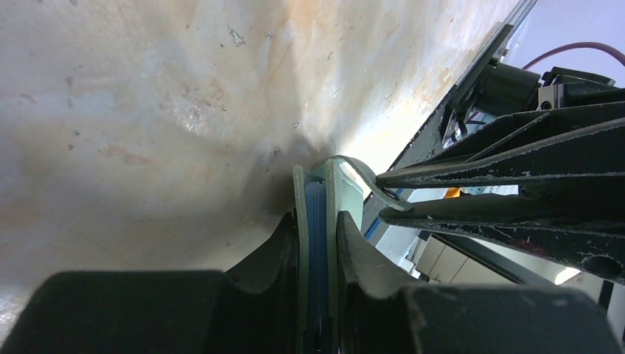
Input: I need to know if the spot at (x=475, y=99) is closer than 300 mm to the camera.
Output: no
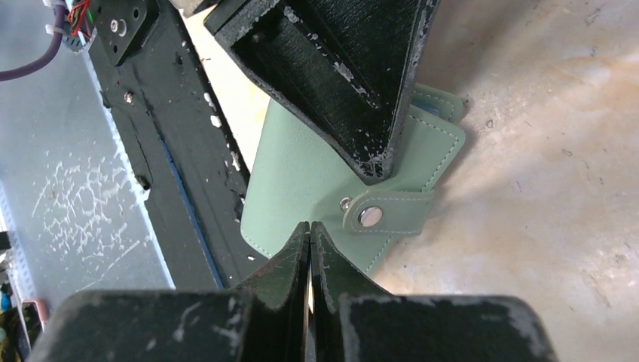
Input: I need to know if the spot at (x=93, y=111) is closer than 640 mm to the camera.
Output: yes
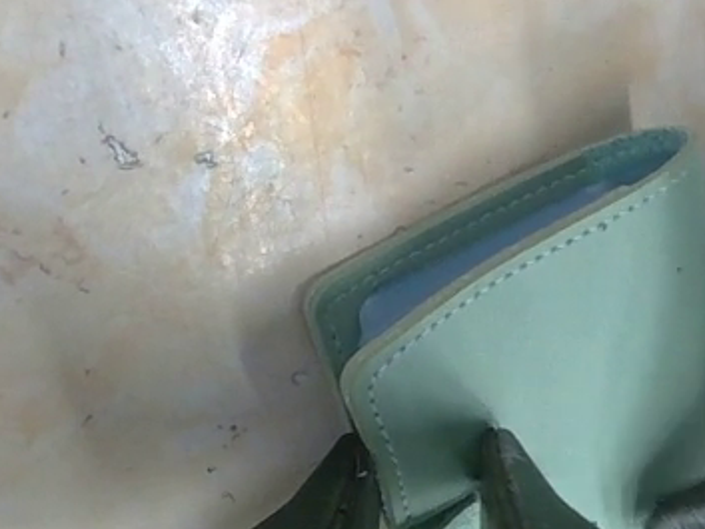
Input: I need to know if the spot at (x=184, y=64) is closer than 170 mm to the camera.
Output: yes
